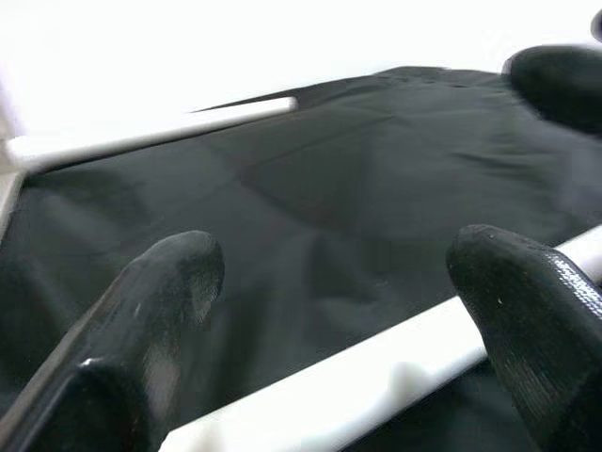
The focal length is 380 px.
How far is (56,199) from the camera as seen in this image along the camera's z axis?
355 millimetres

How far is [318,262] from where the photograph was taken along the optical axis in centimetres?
23.5

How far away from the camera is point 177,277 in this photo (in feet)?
0.24

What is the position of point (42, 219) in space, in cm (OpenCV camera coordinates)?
(-21.8, -0.4, 31.6)

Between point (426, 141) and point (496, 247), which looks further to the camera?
point (426, 141)

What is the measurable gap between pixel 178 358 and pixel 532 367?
64 millimetres

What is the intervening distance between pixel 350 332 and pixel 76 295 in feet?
0.53

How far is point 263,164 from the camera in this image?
1.278 ft

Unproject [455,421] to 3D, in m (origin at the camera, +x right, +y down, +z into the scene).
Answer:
(0.056, 0.073, 0.141)

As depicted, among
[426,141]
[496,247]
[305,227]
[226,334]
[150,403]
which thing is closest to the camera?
[150,403]

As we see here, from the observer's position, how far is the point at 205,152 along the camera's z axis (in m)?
0.44

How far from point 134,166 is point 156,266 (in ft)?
1.26

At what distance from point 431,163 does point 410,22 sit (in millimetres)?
585

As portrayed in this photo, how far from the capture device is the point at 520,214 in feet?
0.90

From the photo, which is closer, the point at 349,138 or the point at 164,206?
the point at 164,206

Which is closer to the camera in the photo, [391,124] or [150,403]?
[150,403]

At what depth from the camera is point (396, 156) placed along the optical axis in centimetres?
38.6

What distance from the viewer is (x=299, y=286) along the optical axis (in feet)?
0.70

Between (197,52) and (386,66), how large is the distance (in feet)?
1.35

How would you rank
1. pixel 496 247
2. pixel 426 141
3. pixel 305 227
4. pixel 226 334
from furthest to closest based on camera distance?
pixel 426 141
pixel 305 227
pixel 226 334
pixel 496 247

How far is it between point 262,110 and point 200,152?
156mm

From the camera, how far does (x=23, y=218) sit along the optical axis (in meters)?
0.32

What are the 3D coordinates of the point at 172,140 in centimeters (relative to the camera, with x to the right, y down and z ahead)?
(-17.8, -11.3, 51.2)
